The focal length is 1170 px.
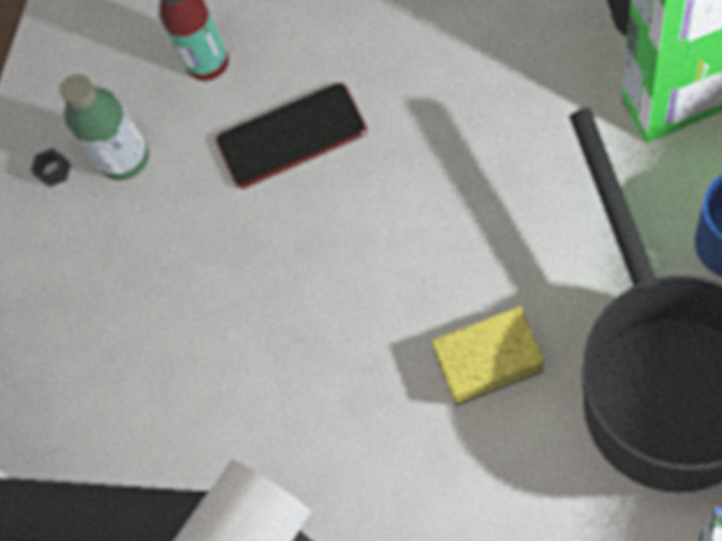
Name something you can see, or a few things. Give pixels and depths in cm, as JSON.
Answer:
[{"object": "sponge", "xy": [489, 354], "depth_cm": 104.6}, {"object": "bottle", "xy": [190, 26], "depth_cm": 116.5}]

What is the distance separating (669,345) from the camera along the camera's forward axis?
3.456 feet

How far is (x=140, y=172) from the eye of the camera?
1215 mm

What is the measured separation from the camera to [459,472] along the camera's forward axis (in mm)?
1042

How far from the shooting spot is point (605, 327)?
1011 mm

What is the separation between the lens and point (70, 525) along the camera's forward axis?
2.309 feet

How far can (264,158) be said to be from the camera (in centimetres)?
119.2

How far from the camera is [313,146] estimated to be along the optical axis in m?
1.189
